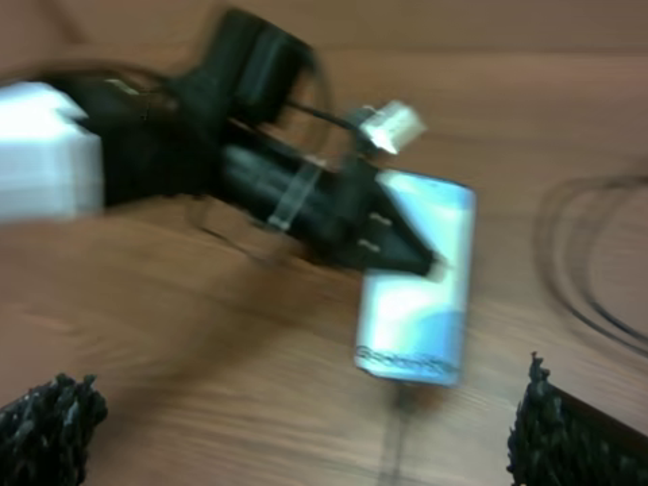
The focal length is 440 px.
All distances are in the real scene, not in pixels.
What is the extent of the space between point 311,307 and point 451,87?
0.36 metres

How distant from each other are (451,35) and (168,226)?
0.48 m

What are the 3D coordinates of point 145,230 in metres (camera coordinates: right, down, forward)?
(-0.251, -0.018, 0.604)

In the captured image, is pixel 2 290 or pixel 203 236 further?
pixel 2 290

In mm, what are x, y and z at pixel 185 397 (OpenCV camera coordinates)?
(-151, 168, 470)

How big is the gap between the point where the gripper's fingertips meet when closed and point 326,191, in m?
0.22

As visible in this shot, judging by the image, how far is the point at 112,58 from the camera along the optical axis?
85.8 cm

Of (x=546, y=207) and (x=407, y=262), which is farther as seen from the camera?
(x=546, y=207)

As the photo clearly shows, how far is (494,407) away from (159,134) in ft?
1.17

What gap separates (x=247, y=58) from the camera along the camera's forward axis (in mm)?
272

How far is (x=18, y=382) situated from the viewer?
532mm

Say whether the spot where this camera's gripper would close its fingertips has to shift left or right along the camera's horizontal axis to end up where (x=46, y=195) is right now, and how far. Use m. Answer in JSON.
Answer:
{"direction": "left", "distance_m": 0.136}

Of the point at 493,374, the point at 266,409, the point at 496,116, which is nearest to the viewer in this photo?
the point at 493,374

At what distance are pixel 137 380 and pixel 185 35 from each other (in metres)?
0.62

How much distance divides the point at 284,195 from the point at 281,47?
93mm

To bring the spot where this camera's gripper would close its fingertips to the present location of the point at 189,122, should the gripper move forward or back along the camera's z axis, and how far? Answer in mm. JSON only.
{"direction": "forward", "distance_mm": 169}

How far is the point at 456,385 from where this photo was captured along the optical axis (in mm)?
413

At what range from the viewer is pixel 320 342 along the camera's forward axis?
46.5 centimetres

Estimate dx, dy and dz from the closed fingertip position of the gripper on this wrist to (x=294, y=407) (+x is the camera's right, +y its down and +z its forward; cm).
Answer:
(-2.6, 13.0, 34.3)

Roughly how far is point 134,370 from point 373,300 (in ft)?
1.06

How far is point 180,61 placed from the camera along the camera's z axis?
79.2cm

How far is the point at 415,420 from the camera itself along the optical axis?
0.41 m

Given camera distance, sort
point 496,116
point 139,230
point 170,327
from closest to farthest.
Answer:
point 170,327, point 496,116, point 139,230

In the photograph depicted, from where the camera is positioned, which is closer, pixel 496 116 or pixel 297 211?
pixel 297 211

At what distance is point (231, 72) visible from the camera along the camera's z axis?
0.27m

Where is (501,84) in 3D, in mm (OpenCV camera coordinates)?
(232, -208, 579)

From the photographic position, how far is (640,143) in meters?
0.49
